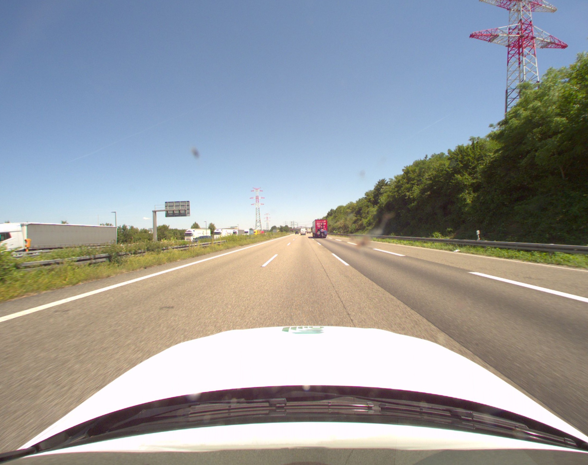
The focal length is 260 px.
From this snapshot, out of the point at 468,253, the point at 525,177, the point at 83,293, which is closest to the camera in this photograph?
the point at 83,293

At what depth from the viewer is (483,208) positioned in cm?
2174

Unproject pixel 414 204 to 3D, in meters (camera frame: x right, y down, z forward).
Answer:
(15.76, -3.58, 33.26)

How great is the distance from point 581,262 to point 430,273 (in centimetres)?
587

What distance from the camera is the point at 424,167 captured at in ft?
119

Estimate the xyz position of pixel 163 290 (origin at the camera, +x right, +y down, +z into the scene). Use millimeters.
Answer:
(-3526, 1554, 7126)

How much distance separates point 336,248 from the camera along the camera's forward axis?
22.3 meters

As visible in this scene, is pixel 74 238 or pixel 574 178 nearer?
pixel 574 178

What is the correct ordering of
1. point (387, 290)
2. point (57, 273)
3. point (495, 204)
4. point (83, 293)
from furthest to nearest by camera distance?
1. point (495, 204)
2. point (57, 273)
3. point (83, 293)
4. point (387, 290)

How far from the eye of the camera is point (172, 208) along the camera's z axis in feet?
166

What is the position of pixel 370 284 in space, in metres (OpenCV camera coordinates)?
(2.14, 1.42, 7.15)

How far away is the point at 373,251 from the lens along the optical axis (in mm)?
17813

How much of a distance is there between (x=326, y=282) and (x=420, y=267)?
15.5ft

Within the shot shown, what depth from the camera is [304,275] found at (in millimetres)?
8764

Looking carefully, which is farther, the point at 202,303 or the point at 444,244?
the point at 444,244

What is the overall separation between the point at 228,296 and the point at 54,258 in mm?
7054

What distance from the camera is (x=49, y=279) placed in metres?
7.70

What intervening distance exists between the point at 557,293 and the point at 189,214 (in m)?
52.3

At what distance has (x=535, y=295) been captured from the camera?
18.1ft

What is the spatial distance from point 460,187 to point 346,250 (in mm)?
14749

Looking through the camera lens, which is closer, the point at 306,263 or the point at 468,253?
the point at 306,263

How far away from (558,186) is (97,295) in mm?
23974

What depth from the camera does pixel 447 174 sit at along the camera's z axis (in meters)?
25.8
